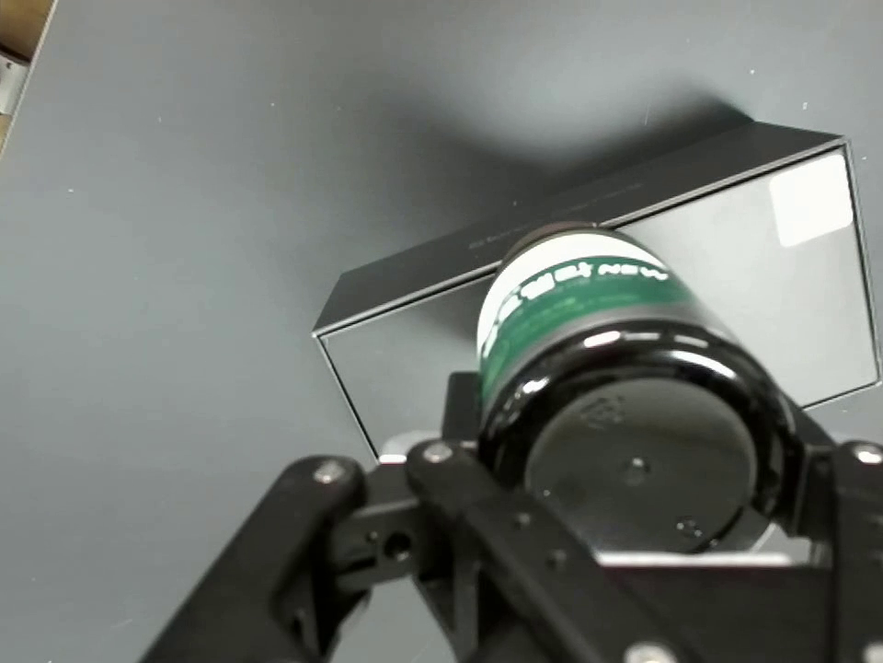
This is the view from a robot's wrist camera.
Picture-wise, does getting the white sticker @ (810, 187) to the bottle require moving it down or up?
Down
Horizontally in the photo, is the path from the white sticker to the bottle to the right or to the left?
Left
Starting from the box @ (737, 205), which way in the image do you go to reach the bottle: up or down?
Down
